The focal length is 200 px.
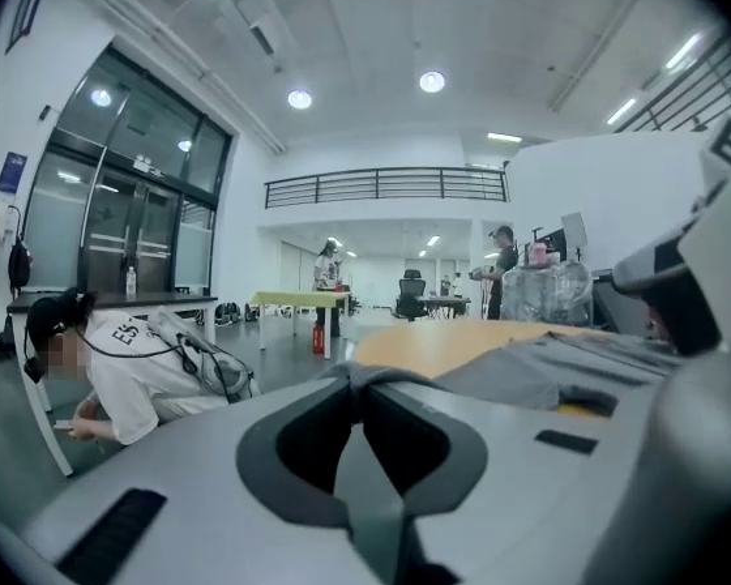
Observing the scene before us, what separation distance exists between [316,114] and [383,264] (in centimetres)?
566.4

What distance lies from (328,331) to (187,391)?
69.39 inches

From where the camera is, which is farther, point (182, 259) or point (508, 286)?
point (182, 259)

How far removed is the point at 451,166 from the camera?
4024 mm

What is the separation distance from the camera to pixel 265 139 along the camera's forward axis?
159.88 inches

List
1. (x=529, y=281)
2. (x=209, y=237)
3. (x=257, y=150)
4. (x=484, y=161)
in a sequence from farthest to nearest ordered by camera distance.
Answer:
(x=484, y=161) > (x=257, y=150) > (x=209, y=237) > (x=529, y=281)

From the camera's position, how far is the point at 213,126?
9.410 ft

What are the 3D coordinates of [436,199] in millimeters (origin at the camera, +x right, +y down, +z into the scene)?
(1586, -2032, 3961)

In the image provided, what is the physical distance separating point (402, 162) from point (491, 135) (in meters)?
2.877

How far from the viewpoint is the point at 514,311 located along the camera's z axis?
1.362m

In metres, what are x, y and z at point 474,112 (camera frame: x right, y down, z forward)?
(2.880, -4.512, 3.574)

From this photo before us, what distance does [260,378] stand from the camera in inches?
65.25

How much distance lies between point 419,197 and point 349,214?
64.30 inches

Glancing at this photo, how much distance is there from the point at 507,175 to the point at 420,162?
6.682 ft

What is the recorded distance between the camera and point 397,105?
369.7cm

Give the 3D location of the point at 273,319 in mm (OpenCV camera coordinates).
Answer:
(-2230, 675, 4508)

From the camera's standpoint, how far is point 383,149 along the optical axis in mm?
4262

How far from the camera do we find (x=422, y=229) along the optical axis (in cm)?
478.1

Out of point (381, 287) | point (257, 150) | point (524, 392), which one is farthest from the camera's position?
point (381, 287)

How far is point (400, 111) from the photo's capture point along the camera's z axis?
12.536 ft

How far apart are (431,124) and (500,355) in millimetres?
5839

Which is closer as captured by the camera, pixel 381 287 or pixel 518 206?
pixel 518 206

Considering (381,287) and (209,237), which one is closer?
(209,237)
